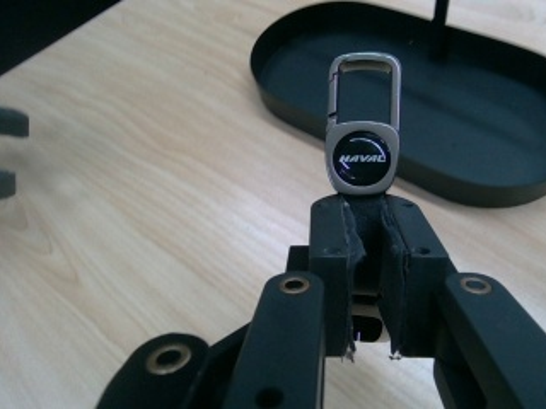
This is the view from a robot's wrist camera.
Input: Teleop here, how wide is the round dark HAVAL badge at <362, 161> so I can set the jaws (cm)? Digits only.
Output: 1.6
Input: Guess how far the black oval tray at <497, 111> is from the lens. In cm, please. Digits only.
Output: 31.5
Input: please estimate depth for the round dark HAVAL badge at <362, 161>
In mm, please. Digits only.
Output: 109
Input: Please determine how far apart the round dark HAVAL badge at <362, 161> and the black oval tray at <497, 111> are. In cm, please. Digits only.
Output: 25.4
